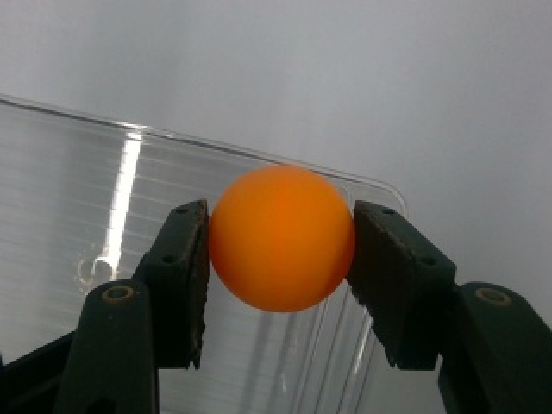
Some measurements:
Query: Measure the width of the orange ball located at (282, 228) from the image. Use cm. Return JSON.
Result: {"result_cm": 3.5}
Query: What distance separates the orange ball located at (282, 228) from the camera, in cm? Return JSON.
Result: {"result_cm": 8.1}
